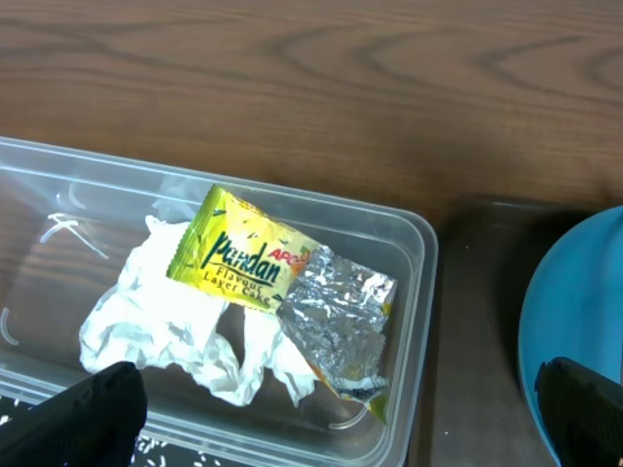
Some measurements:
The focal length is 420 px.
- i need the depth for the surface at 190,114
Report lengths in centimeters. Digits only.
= 38.8
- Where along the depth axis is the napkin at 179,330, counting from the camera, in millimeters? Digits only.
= 258
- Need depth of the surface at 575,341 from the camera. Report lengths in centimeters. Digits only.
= 26.8
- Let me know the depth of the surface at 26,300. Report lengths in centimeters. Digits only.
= 33.7
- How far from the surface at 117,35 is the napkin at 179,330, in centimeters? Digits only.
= 34.0
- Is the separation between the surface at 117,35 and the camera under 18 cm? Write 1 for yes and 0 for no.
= 0
